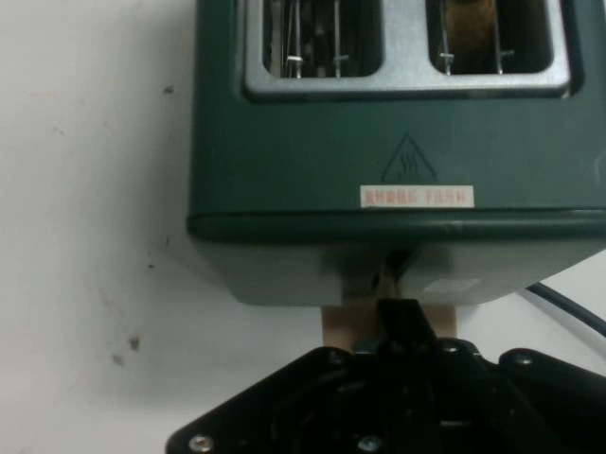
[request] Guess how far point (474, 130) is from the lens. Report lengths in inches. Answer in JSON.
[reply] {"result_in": 6.3}
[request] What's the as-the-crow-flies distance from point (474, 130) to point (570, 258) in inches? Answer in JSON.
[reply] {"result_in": 2.2}
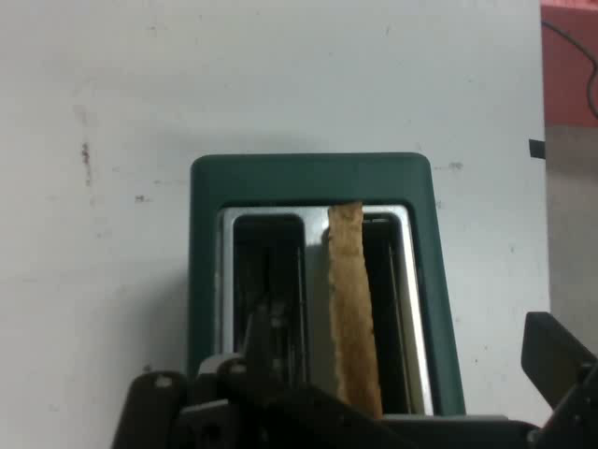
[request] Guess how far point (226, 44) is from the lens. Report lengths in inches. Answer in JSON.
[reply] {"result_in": 20.5}
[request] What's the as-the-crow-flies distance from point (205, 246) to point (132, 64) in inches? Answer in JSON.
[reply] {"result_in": 11.8}
